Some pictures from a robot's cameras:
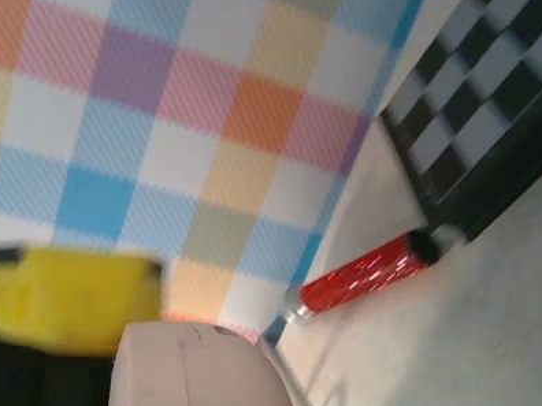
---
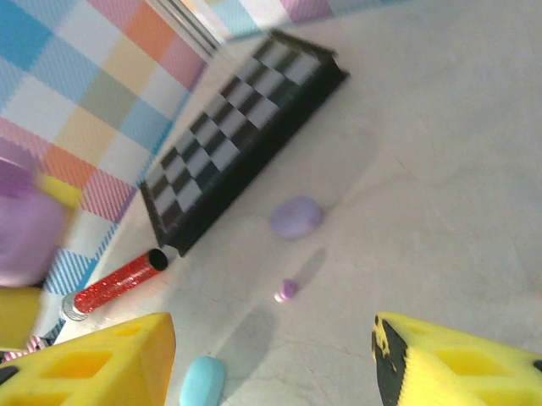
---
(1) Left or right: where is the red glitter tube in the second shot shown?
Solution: left
